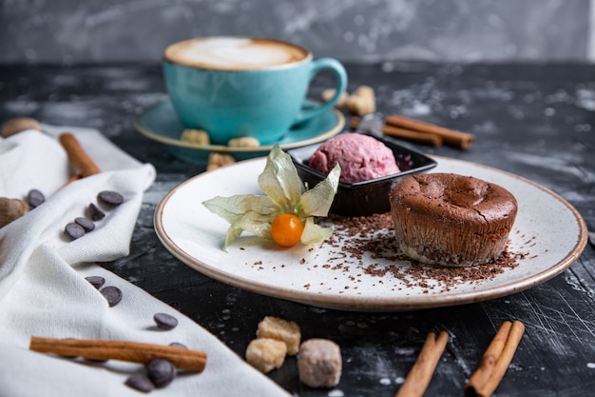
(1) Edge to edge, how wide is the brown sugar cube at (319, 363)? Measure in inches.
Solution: 0.9 inches.
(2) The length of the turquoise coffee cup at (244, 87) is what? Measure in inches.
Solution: 5.2 inches.
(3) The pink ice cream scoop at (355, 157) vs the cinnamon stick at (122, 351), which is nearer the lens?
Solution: The cinnamon stick.
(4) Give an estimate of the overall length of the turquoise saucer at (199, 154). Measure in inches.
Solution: 6.2 inches.
